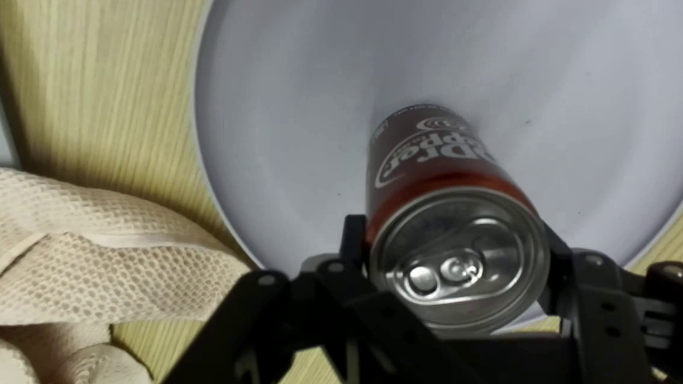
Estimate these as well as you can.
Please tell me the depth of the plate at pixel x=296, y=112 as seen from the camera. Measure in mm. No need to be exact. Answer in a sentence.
The camera depth at the plate at pixel x=296, y=112 is 234 millimetres.
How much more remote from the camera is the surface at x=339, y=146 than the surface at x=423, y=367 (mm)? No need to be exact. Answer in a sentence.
The surface at x=339, y=146 sits deeper in the scene than the surface at x=423, y=367, by 165 millimetres.
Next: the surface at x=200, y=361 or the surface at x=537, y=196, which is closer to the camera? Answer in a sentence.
Checking the surface at x=200, y=361 against the surface at x=537, y=196, the one with less depth is the surface at x=200, y=361.
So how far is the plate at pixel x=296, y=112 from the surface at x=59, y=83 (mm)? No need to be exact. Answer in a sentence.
The vector from the plate at pixel x=296, y=112 to the surface at x=59, y=83 has a length of 128 millimetres.
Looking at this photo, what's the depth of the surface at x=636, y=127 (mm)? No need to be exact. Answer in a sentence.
From the viewpoint of this photo, the surface at x=636, y=127 is 221 millimetres away.
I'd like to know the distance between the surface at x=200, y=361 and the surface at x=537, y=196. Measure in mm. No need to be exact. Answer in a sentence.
A string stretched from the surface at x=200, y=361 to the surface at x=537, y=196 would measure 211 millimetres.
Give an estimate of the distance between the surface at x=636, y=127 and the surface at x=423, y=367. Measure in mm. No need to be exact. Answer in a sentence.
From the surface at x=636, y=127 to the surface at x=423, y=367 it is 212 millimetres.
